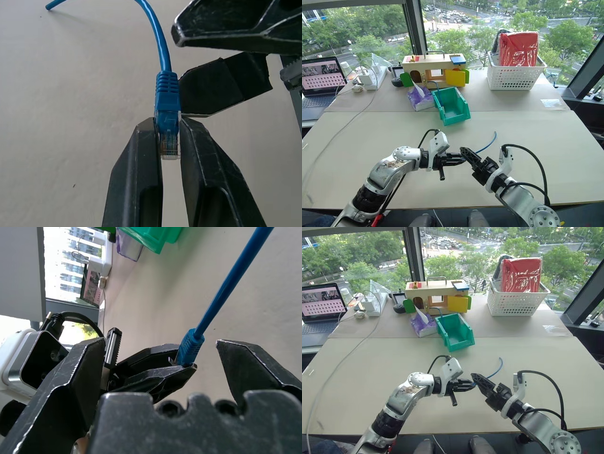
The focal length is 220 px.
estimated 3D distance, pixel (205, 140) to pixel (262, 14): 4.5 cm
distance pixel (156, 92) to pixel (233, 10): 4.7 cm
pixel (283, 14) depth estimate: 6.8 cm
pixel (156, 92) range from camera: 10.5 cm
lens-to-pixel (56, 3) distance: 19.5 cm
